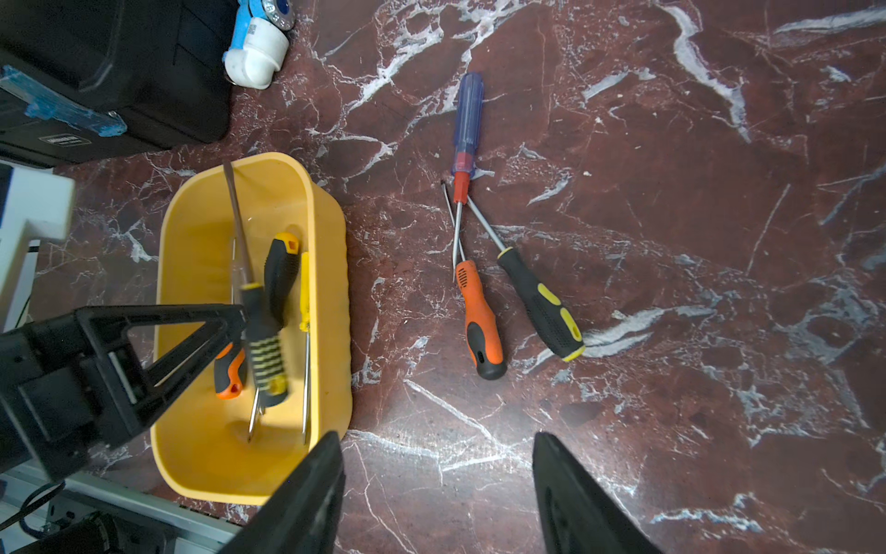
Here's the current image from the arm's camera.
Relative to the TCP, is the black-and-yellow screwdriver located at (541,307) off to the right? yes
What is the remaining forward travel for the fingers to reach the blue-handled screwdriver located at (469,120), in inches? 8.5 in
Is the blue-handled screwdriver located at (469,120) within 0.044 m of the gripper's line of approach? no
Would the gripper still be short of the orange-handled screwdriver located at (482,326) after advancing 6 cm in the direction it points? yes
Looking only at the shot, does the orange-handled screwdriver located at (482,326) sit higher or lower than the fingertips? higher
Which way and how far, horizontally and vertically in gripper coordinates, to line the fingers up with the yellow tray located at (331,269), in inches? left by 3.4 in, down by 0.9 in
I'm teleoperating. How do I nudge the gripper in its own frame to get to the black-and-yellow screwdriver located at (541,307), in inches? right by 2.8 in, down by 1.1 in, forward by 4.8 in
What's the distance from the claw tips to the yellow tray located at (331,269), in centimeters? 18.4 cm
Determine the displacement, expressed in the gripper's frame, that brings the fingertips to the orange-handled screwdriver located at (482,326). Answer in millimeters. right by 33 mm, down by 44 mm, forward by 122 mm
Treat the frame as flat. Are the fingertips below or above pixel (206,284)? below
